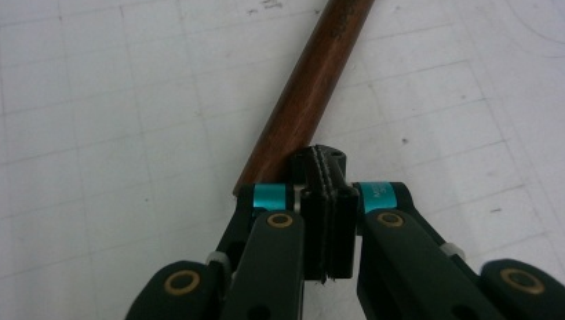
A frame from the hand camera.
Input: Give an estimate of the distance between the wooden handle at (303, 100) and the point at (7, 254). Give it in millimetres. Answer in JSON.
Output: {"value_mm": 111}
Input: Check whether the distance from the camera to the wooden handle at (303, 100) is below 60 millimetres. Answer in JSON.
Output: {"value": false}
Input: So how far away from us is the point at (7, 254) in this picture? Give it in millimetres. Answer in JSON.
Output: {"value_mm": 101}
Input: Camera-to-point at (199, 151) range? Give it in millimetres. Answer in JSON.
Output: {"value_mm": 114}
